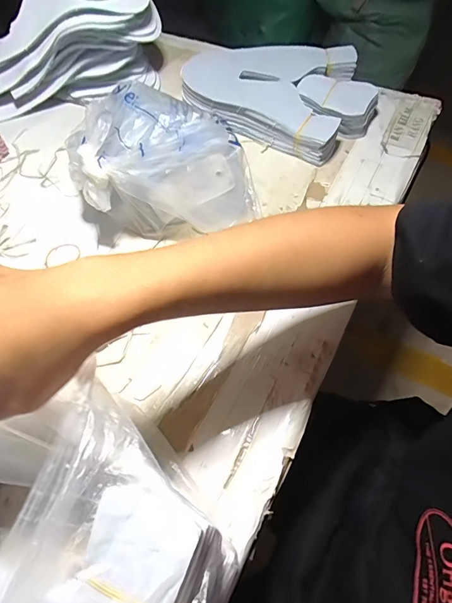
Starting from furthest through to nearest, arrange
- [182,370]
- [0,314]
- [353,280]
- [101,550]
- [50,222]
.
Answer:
[50,222], [182,370], [353,280], [0,314], [101,550]

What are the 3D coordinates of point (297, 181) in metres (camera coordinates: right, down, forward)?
(0.100, -0.169, 0.553)

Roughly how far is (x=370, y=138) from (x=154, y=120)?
32.8 cm

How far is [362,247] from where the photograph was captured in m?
0.271

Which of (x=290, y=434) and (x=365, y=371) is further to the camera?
(x=365, y=371)

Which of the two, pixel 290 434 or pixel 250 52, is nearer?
pixel 290 434

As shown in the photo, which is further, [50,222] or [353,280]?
[50,222]

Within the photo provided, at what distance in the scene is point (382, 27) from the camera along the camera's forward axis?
5.116 ft

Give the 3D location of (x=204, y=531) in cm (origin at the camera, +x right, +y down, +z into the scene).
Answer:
(-1.2, 12.4, 21.1)

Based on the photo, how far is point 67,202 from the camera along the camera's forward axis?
0.535 m

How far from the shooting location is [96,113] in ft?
1.345

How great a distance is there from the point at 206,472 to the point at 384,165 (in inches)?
18.82

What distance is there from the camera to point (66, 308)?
22.0 centimetres

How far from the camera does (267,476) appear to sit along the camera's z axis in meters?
0.353

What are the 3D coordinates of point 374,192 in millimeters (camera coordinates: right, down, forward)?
(200, -147, 528)

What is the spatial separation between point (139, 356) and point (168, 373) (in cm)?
3.6

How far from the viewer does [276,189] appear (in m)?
0.547

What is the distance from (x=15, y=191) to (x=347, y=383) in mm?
1074

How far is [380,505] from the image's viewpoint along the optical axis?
391mm

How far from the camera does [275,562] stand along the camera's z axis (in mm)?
466

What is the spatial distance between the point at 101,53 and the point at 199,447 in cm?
58.8

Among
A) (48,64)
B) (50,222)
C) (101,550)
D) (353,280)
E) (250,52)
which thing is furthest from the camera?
(250,52)

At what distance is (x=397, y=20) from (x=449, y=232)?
163.1cm
